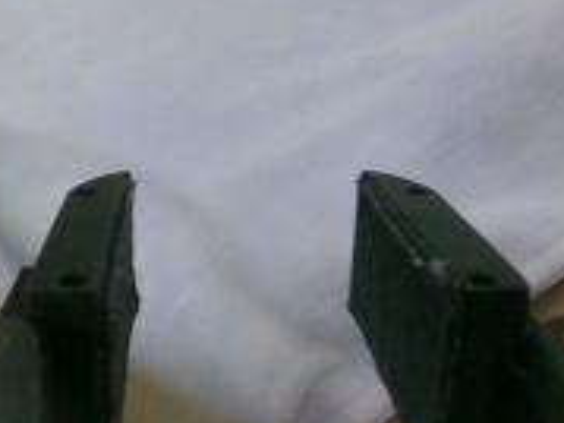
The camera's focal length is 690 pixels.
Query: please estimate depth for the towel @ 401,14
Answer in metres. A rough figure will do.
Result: Approximately 0.27 metres.
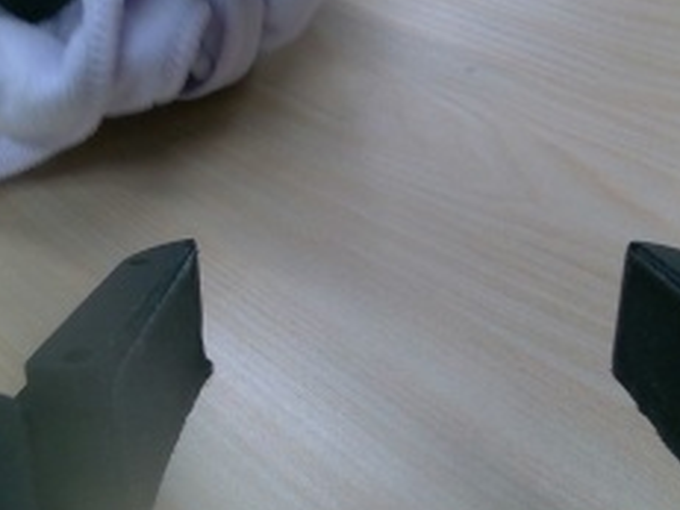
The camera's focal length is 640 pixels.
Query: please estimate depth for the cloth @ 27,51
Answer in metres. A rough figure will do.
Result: Approximately 0.18 metres.
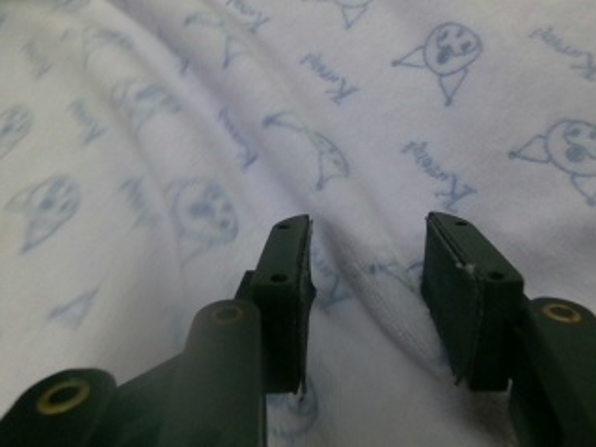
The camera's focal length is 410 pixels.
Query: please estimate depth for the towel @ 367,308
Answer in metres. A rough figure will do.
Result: Approximately 0.10 metres.
